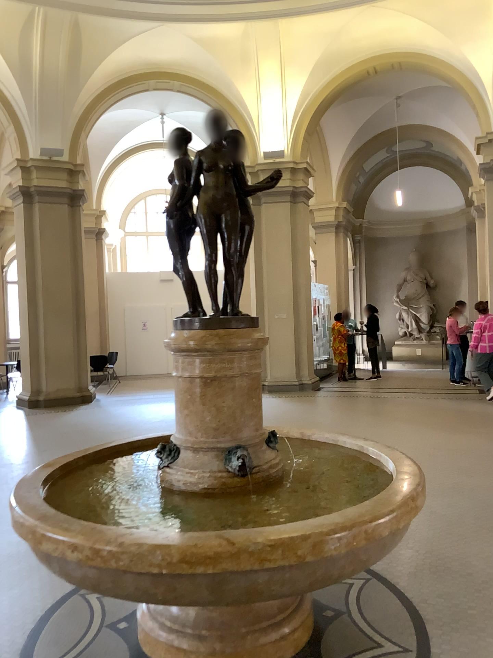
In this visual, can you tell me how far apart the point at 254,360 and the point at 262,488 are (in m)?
0.61

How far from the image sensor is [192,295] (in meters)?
2.67

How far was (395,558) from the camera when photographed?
11.1ft

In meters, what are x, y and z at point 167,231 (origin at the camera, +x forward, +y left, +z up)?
(2.66, 0.39, 0.47)

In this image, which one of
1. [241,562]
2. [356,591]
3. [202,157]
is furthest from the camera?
[356,591]

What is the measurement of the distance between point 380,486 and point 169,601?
38.2 inches

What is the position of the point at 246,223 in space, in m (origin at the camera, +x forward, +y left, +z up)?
(2.78, 0.01, 0.53)

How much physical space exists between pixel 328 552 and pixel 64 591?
1951mm

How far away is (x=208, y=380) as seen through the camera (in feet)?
8.43

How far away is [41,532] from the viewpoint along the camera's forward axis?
206 cm

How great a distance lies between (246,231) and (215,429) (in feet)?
3.27

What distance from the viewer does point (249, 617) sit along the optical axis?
2.47 meters

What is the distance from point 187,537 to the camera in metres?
1.87

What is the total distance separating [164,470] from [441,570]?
1.83m

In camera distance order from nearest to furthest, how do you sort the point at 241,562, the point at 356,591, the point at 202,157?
the point at 241,562 → the point at 202,157 → the point at 356,591

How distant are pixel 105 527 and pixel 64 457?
1.15 meters

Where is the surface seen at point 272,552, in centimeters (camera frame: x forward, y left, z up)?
(185, -8, -76)

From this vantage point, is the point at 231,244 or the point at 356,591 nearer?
the point at 231,244

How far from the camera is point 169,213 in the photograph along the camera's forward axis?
2680 millimetres

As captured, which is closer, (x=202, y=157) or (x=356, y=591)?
(x=202, y=157)

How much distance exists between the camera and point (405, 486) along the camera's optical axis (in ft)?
7.60

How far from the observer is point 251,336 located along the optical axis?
2.62m

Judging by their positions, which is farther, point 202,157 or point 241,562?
point 202,157
